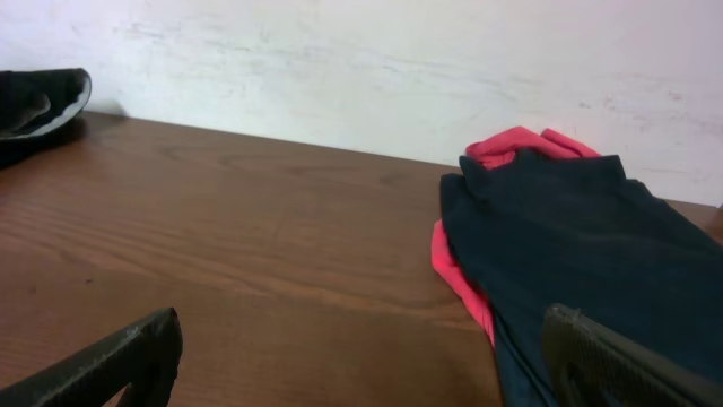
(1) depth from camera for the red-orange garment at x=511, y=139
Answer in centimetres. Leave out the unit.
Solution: 55.8
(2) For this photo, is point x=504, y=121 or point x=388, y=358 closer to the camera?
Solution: point x=388, y=358
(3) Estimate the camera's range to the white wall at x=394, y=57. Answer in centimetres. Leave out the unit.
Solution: 54.3
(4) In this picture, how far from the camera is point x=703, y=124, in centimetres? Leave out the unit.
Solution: 54.1
